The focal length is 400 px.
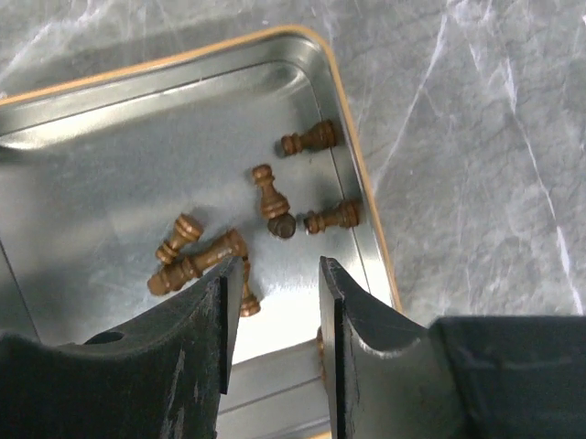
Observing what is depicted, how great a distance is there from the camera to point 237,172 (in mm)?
219

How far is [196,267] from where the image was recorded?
0.208m

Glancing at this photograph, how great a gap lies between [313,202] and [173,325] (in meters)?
0.149

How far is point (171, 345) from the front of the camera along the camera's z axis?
0.239 feet

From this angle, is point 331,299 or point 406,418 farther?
point 331,299

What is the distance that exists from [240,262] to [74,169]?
0.334 feet

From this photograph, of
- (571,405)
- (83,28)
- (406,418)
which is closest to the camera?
(571,405)

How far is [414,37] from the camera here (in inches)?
8.91

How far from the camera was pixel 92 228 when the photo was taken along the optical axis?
213mm

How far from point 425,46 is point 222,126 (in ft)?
0.412

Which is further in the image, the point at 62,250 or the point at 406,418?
the point at 62,250

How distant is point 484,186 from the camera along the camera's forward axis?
0.241m

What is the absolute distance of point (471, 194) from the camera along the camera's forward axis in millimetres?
241

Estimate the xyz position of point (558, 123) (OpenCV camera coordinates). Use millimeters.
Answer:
(165, -60, 243)

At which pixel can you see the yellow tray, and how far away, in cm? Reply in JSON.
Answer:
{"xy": [129, 165], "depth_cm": 21.2}

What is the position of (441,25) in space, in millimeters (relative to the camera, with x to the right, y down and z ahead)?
(86, -113, 228)

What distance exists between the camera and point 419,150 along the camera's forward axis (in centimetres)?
23.4

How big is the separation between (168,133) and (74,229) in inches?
2.81
